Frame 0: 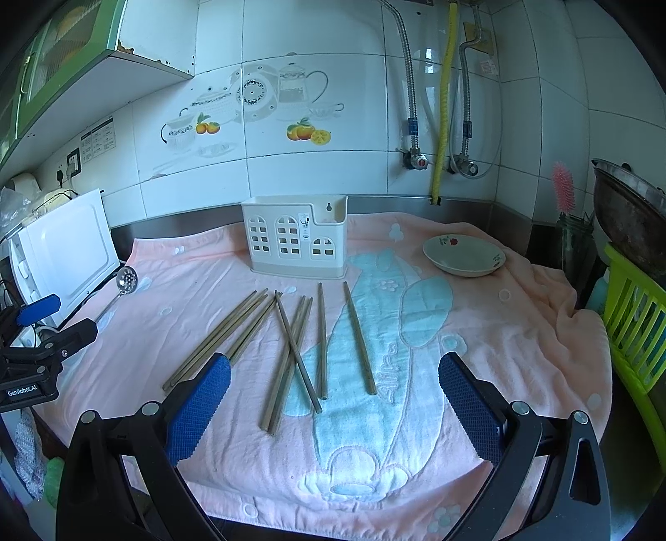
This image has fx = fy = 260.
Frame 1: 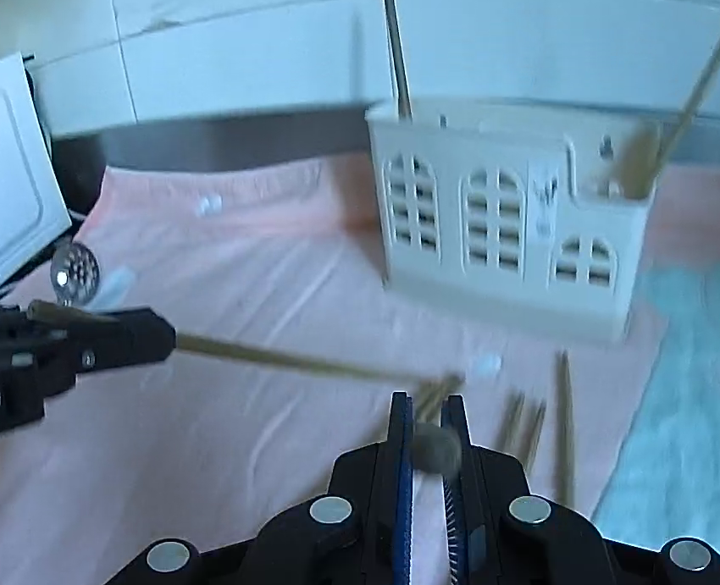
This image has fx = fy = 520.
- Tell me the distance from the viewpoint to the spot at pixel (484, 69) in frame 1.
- 43.4 cm.
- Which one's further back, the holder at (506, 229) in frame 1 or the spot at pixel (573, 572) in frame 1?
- The holder at (506, 229) in frame 1.
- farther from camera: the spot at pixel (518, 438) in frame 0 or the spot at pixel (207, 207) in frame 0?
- The spot at pixel (207, 207) in frame 0.
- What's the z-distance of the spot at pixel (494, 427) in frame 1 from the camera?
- 28.9 cm.
